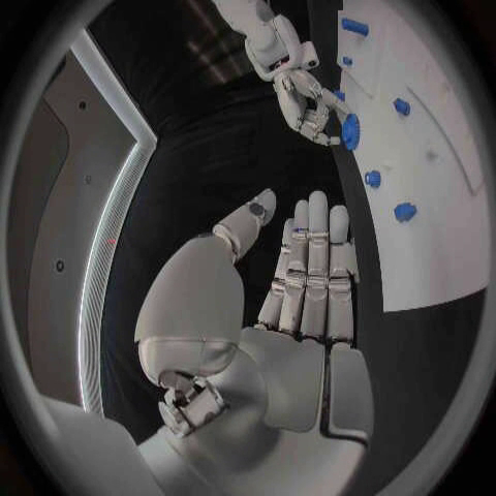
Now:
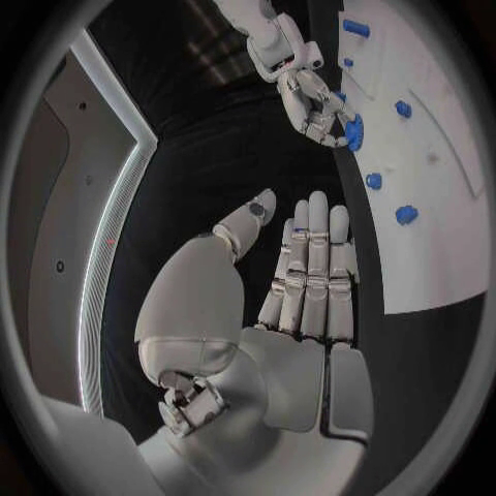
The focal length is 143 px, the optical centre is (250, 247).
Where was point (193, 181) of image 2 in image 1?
[193, 180]
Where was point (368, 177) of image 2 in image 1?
[367, 175]
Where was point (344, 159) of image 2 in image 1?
[344, 158]
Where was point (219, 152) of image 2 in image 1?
[219, 151]
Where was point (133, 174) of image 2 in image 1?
[133, 173]
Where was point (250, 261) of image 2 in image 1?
[250, 261]
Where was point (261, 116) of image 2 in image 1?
[261, 115]
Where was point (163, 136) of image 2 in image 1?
[163, 136]
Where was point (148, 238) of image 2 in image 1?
[148, 237]
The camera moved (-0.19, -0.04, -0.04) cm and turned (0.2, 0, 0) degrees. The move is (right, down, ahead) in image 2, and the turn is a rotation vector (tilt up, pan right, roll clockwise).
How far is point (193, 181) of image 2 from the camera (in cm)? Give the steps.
Match in image 1: (193, 180)
Lens distortion: too large to triangulate
Estimated depth ≈ 90.5 cm
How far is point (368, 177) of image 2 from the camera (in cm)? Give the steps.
Match in image 1: (367, 175)
Lens distortion: too large to triangulate
Estimated depth ≈ 16.5 cm
